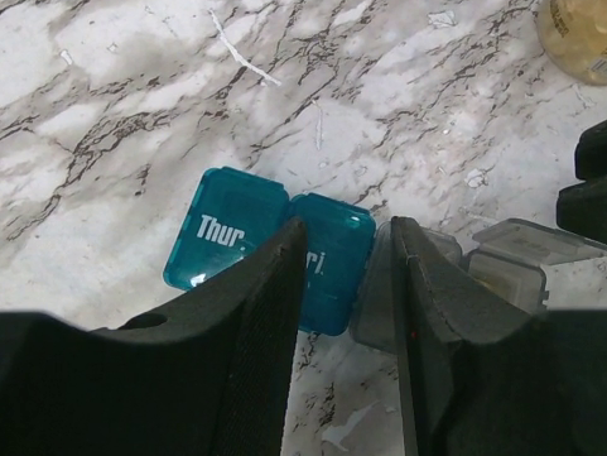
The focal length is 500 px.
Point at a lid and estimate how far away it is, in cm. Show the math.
Location: (341, 229)
Opposite edges: (301, 329), (338, 201)
Apparent size = √((338 - 301)² + (329 - 201)²) = 133 px
Real size ≈ 3.9 cm
Depth = focal length × real size / apparent size = 500 × 3.9 / 133 = 14.7 cm
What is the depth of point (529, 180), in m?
0.19
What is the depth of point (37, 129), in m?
0.18
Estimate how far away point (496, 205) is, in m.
0.18
